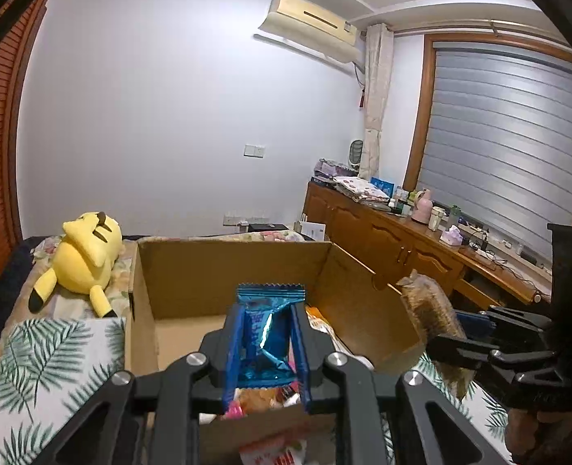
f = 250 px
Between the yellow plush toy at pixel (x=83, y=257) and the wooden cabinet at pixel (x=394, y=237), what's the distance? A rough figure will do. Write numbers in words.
one hundred sixty-four centimetres
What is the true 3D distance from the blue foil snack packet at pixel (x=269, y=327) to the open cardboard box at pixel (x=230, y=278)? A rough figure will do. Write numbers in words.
twenty-five centimetres
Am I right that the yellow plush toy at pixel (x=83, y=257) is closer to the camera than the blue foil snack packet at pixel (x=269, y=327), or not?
no
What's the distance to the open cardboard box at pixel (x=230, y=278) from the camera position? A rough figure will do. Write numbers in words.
thirty-five centimetres
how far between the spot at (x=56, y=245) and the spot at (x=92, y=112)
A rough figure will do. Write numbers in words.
one hundred eleven centimetres
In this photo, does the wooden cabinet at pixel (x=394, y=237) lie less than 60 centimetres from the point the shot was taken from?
no
